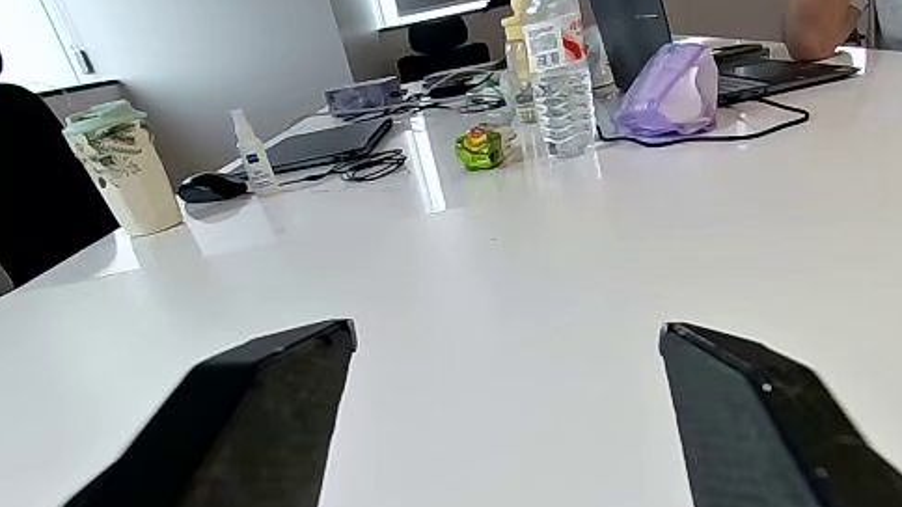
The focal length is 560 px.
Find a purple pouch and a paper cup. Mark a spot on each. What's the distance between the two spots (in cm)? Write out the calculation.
Purple pouch: at (669, 90), depth ≈ 62.4 cm
Paper cup: at (122, 166), depth ≈ 67.1 cm
Offset across the image ≈ 64.3 cm
Depth offset = 67.1 - 62.4 = 4.7 cm
Straight-line distance = √(offset across the image² + depth offset²) = √(64.3² + 4.7²) = 64.5 cm
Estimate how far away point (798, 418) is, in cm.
6.4
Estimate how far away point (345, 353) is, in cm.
9.9
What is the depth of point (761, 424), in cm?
6.6
